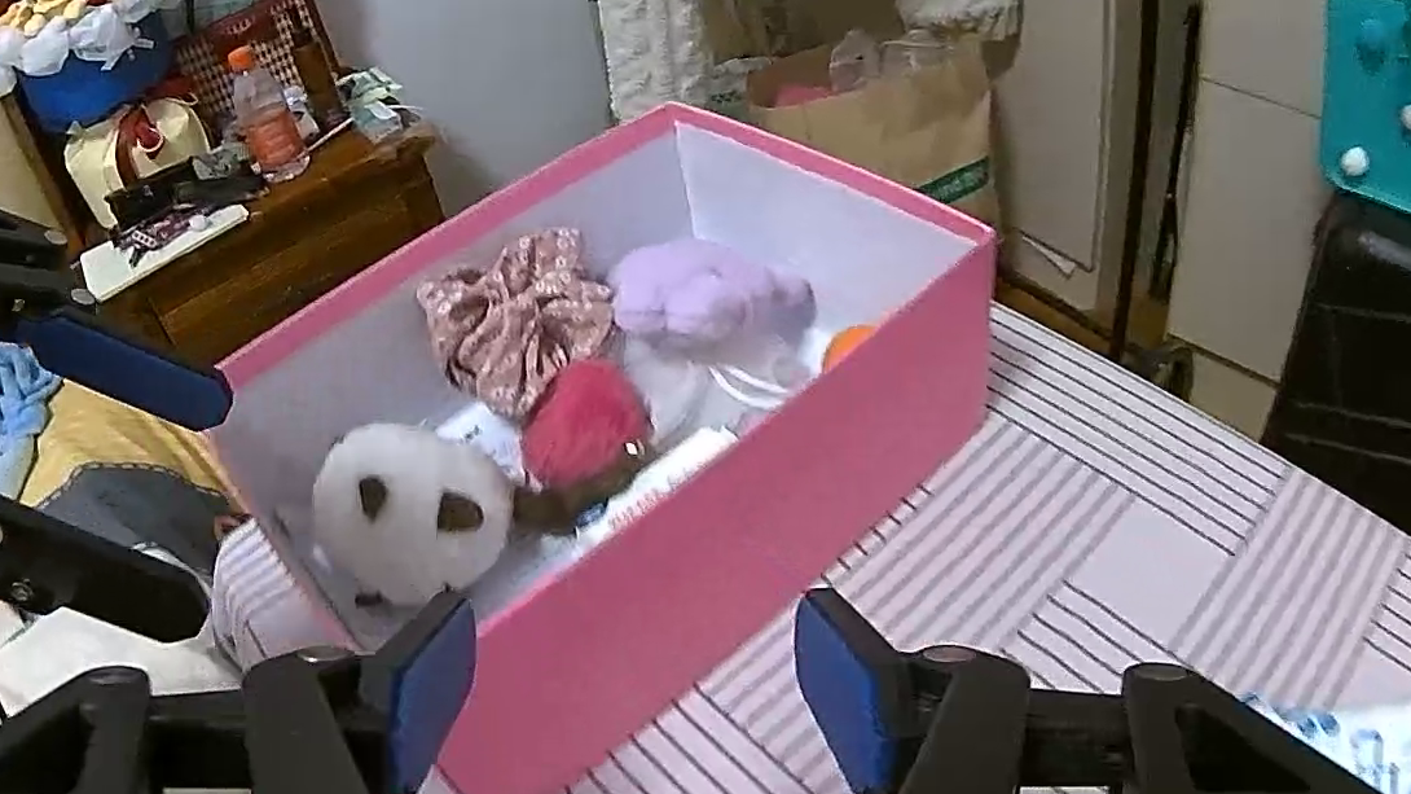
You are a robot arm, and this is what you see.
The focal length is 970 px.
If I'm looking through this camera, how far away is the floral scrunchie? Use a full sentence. The range from the camera to the floral scrunchie is 416 mm.
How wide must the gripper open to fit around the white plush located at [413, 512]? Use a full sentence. Side to side, the width of the white plush located at [413, 512] is about 82 mm.
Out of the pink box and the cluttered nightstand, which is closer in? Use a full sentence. Checking the pink box against the cluttered nightstand, the one with less depth is the pink box.
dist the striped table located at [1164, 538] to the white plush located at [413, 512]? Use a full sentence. As the crow flies, the striped table to the white plush located at [413, 512] is 308 mm.
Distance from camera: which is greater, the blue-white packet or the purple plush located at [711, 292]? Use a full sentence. Measured from the camera, the farther of the blue-white packet and the purple plush located at [711, 292] is the purple plush.
